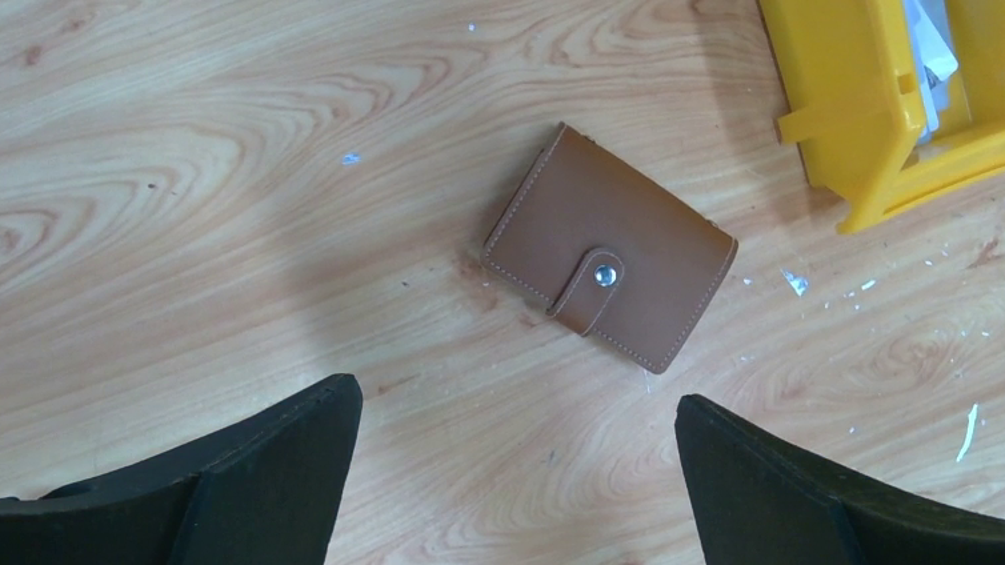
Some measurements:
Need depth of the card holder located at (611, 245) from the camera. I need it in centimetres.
about 26.1cm
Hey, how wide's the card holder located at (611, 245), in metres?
about 0.105m
